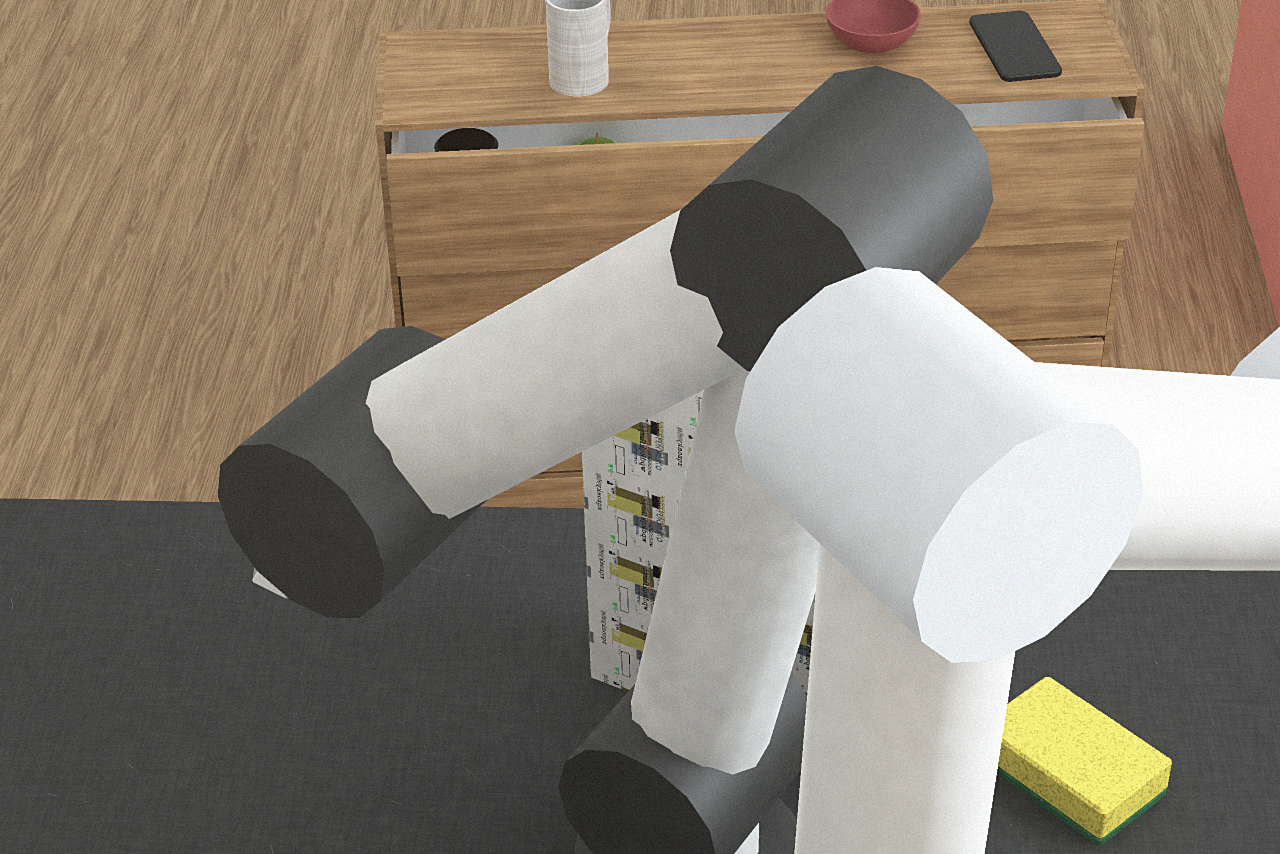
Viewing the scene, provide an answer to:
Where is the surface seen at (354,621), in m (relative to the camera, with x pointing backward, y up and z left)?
(-1.637, -0.136, 0.199)

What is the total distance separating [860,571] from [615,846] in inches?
20.59

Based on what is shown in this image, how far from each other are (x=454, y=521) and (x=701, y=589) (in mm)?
133

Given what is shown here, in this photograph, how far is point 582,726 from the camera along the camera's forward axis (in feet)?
5.098

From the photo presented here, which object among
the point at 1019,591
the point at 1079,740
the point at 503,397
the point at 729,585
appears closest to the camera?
the point at 1019,591

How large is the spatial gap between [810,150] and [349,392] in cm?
28.5

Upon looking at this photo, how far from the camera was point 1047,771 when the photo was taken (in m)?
1.473

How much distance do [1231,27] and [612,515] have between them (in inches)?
117.15

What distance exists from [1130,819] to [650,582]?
33.7 centimetres

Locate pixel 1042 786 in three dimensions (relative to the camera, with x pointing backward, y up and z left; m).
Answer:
(-1.481, -0.227, -0.254)

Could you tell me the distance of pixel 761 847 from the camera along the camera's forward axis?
1423 millimetres

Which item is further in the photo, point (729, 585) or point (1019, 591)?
point (729, 585)

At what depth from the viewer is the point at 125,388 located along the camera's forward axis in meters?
3.379

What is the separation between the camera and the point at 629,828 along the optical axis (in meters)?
1.346

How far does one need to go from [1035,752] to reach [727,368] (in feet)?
1.597

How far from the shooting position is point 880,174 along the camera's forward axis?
1045mm

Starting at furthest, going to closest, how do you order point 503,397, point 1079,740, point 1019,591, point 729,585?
point 1079,740 → point 729,585 → point 503,397 → point 1019,591

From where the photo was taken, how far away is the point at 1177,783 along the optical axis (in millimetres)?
1505

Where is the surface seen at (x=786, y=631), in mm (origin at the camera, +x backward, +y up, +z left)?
(-1249, -109, -78)

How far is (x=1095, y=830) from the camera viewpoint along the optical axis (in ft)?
4.784

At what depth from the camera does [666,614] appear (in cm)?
126.2

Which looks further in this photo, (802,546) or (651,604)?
(651,604)
